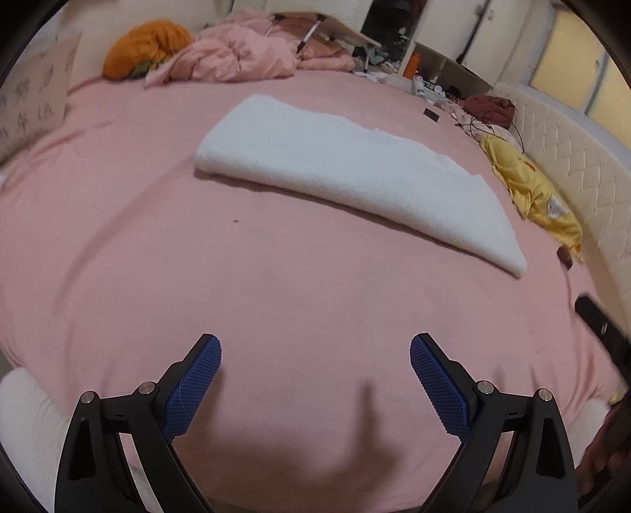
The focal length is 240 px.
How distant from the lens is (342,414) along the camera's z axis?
0.136 metres

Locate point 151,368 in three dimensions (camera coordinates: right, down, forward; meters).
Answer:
(-0.104, 0.063, 0.119)

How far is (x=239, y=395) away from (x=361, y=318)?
4.18 inches

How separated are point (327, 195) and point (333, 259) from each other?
0.077 meters

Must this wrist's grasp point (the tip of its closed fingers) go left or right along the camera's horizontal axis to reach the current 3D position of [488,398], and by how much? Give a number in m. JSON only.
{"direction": "right", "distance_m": 0.059}

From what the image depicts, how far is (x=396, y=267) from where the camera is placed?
0.227 m

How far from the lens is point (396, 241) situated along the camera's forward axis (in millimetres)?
250

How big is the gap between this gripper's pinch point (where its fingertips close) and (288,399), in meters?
0.049

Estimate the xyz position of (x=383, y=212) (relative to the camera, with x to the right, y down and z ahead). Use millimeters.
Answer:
(74, -61, 254)

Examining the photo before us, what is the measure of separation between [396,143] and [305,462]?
0.501 meters

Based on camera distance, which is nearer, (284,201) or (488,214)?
(284,201)

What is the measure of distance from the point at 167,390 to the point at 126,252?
0.498 ft

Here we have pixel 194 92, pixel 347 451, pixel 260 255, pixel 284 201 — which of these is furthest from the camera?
pixel 194 92

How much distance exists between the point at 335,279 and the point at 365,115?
523 mm

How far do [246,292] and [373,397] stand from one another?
0.389 feet

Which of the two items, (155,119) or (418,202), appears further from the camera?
(155,119)

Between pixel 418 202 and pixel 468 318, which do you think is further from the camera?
pixel 418 202

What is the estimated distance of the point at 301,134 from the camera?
0.313 meters

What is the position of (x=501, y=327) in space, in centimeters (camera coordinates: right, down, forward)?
(21.2, 6.7, 21.3)

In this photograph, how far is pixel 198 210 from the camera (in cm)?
20.9

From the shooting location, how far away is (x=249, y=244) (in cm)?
20.1

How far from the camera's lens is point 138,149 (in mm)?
237

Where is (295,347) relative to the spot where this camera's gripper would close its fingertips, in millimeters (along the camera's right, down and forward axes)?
(-13, 18, 28)

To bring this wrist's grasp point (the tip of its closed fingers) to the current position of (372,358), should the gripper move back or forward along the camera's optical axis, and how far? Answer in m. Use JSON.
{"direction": "forward", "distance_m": 0.035}

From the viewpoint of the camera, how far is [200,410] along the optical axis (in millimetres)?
116

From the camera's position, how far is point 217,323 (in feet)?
0.504

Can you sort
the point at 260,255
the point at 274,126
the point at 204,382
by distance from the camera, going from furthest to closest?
the point at 274,126
the point at 260,255
the point at 204,382
